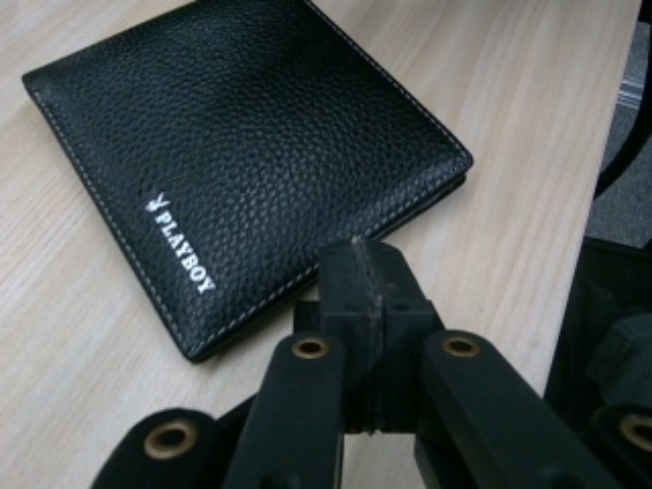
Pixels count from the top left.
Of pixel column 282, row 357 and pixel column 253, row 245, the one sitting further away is pixel column 253, row 245.
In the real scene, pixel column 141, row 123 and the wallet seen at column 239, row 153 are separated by 34 millimetres, point to point.
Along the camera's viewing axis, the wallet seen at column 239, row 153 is 131 millimetres out.
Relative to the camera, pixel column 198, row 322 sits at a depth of 111 millimetres.
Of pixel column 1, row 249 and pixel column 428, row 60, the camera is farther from pixel column 428, row 60.
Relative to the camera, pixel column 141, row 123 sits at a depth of 137 millimetres.
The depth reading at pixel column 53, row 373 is 114 millimetres.
